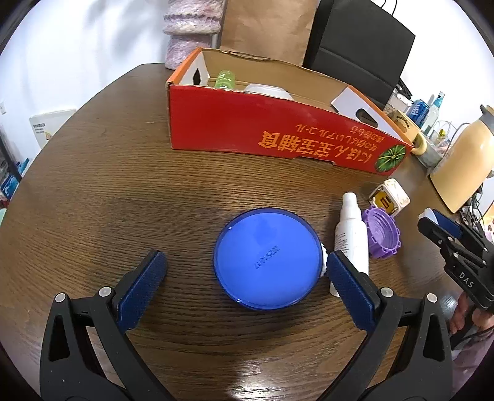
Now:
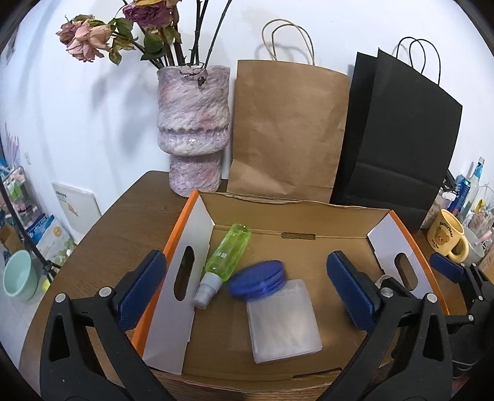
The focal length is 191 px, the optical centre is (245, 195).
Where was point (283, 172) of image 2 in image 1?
[262, 53]
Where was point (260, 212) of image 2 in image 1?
[246, 67]
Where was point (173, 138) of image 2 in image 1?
[180, 21]
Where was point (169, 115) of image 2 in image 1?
[180, 6]
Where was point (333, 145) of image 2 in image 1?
[302, 38]
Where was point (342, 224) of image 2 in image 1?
[310, 86]
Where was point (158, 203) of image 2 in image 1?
[156, 74]
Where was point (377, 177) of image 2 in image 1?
[337, 62]
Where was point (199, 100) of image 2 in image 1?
out of view
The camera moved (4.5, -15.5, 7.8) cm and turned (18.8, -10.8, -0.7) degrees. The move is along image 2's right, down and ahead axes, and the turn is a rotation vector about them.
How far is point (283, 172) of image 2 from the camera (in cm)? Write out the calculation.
Same point in image 1: (262, 53)
Lens distortion: too large to triangulate
Depth ≈ 33.6 cm
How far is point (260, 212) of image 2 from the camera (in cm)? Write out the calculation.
Same point in image 1: (246, 67)
Lens distortion: too large to triangulate
Depth ≈ 27.1 cm
